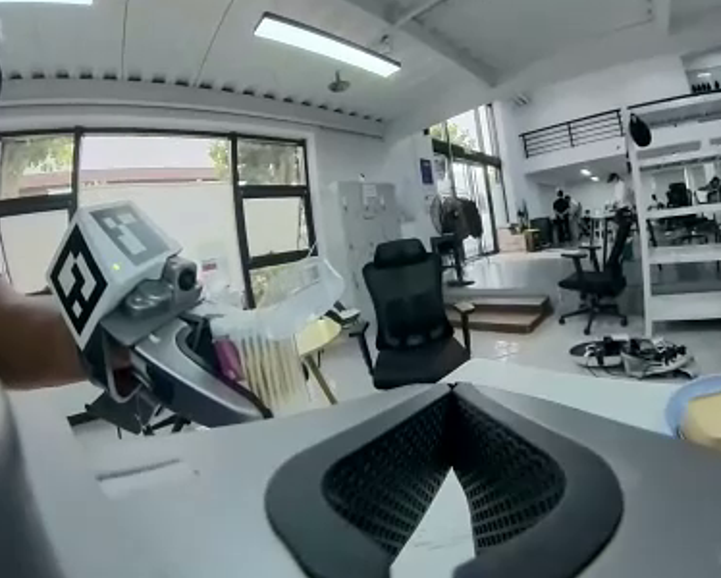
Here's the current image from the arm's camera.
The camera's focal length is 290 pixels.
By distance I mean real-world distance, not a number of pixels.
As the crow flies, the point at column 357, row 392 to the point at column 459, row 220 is 3.40 meters.
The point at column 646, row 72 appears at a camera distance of 3.50 meters.
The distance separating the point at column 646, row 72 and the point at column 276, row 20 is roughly 8.29 meters.
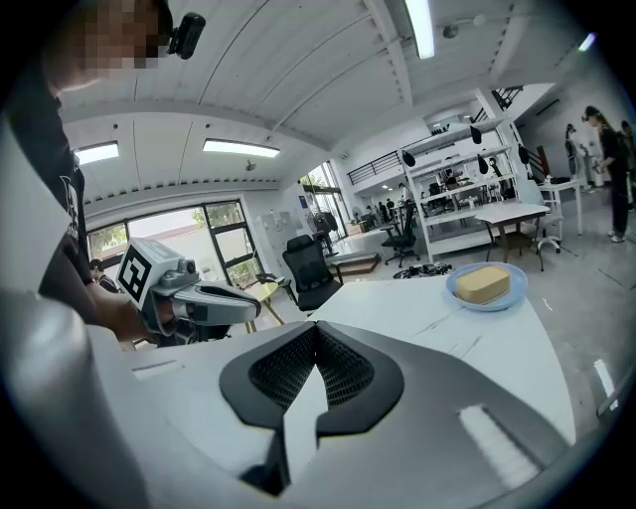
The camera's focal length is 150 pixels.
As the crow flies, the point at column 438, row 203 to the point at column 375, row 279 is 4.51 meters.
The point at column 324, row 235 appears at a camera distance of 4.74 meters.
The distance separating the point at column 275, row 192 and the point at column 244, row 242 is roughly 1.75 meters.
